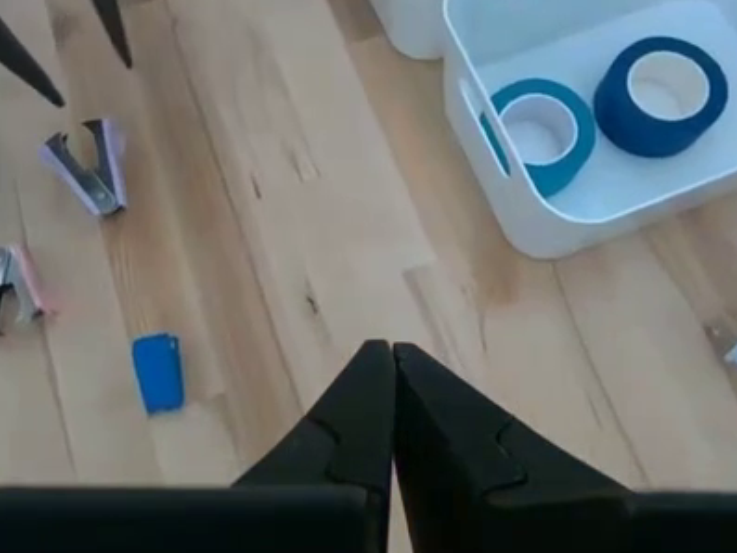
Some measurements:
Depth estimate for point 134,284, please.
approximately 334 millimetres
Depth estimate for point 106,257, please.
approximately 339 millimetres
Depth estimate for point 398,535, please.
approximately 298 millimetres
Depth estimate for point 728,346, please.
approximately 319 millimetres
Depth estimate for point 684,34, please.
approximately 361 millimetres
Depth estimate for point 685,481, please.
approximately 302 millimetres
